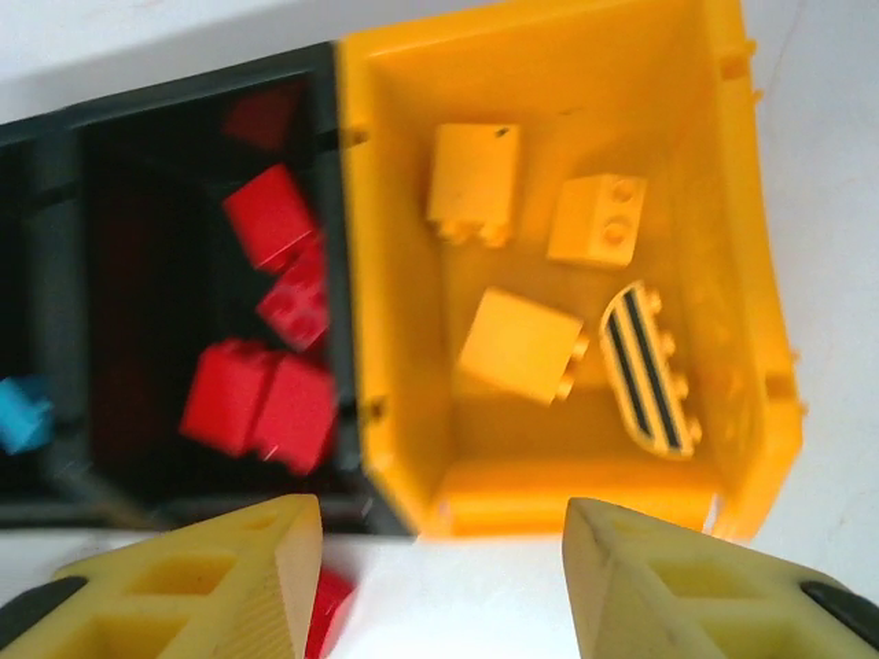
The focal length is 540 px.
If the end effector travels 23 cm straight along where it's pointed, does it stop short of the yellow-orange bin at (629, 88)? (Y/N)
N
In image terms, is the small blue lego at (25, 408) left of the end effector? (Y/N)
Y
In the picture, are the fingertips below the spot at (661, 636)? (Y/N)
N.
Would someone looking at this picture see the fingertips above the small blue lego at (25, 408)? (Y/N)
N.
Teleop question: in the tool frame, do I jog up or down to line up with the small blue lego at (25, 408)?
Move the gripper down.
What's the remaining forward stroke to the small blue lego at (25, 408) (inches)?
The small blue lego at (25, 408): 5.8 in.
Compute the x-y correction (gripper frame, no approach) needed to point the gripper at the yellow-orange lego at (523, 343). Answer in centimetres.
Go 3.0 cm right and 2.4 cm down.
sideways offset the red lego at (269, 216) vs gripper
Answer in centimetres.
From here, 8.1 cm left.
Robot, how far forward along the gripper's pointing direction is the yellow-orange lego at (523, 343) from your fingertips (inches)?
4.3 in from the fingertips.
